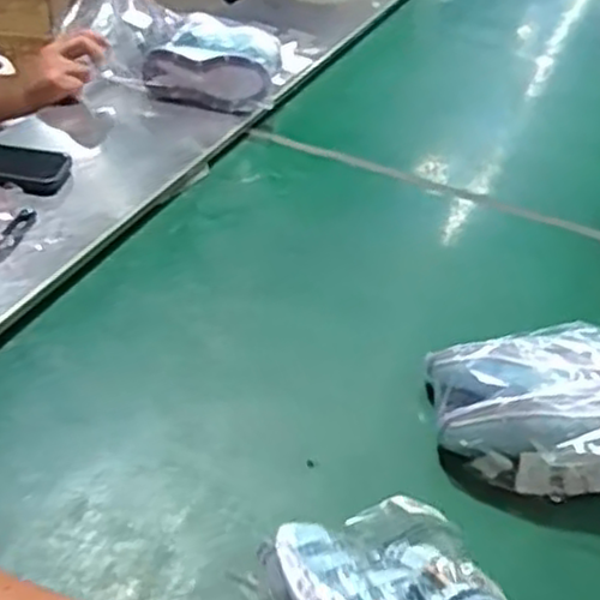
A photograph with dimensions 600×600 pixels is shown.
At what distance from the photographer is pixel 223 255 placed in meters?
0.969

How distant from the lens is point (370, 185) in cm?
112.0

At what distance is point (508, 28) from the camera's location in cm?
172.0

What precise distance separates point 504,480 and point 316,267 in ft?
1.147

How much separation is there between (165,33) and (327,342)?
69.5 centimetres

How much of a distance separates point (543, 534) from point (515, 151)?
965 millimetres

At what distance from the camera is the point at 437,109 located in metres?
1.499

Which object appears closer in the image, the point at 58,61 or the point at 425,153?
the point at 58,61

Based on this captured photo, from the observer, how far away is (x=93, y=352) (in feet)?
2.633

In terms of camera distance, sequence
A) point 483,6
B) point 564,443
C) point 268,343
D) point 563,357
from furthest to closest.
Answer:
1. point 483,6
2. point 268,343
3. point 563,357
4. point 564,443

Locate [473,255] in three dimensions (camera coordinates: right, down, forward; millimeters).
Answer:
(205, -53, 991)

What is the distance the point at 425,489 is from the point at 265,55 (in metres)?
0.733

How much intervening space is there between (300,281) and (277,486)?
307 millimetres

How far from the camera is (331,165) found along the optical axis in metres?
1.179

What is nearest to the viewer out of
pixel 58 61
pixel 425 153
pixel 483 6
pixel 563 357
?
pixel 563 357

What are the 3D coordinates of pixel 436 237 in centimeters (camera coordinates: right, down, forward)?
(16.3, -7.5, 100.8)

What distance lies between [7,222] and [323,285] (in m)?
0.356

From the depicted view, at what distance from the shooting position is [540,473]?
703 mm

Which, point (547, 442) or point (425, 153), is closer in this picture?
point (547, 442)

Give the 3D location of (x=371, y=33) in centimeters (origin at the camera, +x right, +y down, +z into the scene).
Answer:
(13.8, -51.9, 164.7)

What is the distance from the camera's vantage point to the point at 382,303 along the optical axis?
0.917 meters

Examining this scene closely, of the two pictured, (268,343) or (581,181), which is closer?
(268,343)

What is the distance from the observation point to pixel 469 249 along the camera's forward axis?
996 mm
